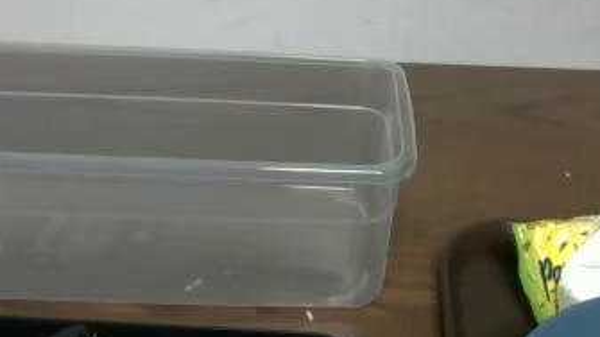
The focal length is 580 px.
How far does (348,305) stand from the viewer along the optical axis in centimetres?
32.4

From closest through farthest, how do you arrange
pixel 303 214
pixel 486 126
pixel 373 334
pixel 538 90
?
pixel 303 214, pixel 373 334, pixel 486 126, pixel 538 90

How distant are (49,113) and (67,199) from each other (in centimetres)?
13.5

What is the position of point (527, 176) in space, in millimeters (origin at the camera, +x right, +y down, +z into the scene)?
(176, 6, 432)

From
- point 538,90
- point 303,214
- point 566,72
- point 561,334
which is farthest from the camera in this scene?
point 566,72

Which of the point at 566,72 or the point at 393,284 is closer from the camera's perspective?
the point at 393,284

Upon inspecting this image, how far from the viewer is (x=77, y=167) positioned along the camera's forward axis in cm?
27.3

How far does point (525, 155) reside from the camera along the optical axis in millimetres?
457

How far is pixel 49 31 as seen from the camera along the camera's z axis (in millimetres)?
624

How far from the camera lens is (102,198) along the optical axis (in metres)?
0.29

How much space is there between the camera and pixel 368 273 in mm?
309

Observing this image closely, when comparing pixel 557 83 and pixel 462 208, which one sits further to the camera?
pixel 557 83

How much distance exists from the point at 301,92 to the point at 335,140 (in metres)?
0.04

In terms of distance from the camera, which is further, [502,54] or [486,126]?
[502,54]

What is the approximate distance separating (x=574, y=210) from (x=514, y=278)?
0.10m

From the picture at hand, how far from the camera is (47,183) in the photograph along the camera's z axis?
0.946 ft

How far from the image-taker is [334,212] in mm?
281

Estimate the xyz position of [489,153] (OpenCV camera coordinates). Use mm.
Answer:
(156, -12, 461)

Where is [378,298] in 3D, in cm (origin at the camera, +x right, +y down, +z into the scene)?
(4.6, 7.4, 33.2)

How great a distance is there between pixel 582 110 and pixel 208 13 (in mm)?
381

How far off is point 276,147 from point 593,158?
26.0 centimetres

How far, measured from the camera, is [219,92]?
15.08 inches

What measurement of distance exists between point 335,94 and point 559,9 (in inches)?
13.05
